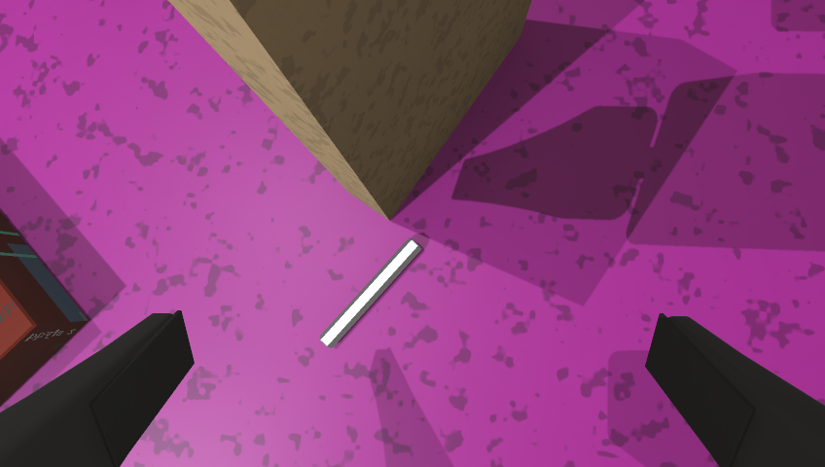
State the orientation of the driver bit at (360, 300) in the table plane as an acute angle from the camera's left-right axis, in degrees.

About 48 degrees

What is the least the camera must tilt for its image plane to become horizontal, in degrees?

About 9 degrees

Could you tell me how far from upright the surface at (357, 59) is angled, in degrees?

About 0 degrees

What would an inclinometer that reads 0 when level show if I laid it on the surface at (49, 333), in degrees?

About 90 degrees

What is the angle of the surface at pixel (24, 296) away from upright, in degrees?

About 0 degrees

